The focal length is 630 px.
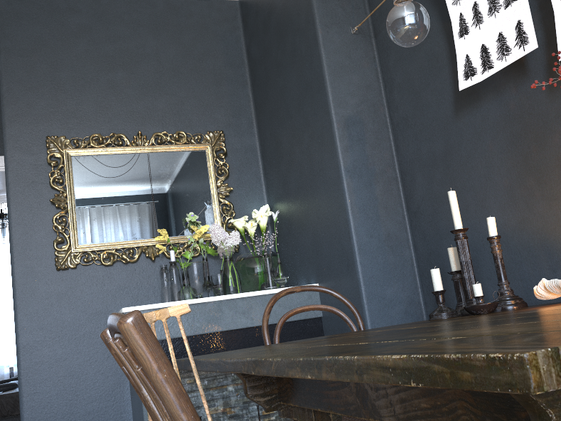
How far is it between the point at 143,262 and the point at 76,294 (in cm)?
41

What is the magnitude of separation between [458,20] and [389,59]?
687mm

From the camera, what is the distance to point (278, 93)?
3631 millimetres

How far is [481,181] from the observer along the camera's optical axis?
2.44 meters

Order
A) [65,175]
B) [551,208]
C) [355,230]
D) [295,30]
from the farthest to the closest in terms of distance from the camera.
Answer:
1. [65,175]
2. [295,30]
3. [355,230]
4. [551,208]

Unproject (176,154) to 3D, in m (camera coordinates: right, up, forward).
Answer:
(-0.63, 0.34, 3.82)

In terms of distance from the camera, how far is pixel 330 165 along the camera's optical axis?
303 cm

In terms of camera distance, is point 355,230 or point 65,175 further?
point 65,175

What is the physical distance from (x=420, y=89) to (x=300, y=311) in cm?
115

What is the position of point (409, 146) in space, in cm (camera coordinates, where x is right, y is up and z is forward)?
(60, 29, 292)

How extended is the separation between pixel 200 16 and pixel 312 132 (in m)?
1.41

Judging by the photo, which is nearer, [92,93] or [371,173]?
[371,173]

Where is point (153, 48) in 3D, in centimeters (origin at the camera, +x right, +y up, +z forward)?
(-79, 102, 394)

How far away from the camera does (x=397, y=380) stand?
643 mm

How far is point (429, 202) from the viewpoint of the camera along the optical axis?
280 centimetres

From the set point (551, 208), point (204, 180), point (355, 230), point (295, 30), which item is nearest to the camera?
point (551, 208)

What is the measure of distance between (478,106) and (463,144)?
173 mm

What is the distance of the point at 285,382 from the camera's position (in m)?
1.74

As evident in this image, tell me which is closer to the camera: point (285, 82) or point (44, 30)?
point (285, 82)

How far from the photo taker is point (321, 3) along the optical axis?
309 cm

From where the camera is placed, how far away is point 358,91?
120 inches

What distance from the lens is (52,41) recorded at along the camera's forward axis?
3.75 m

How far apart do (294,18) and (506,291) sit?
78.3 inches
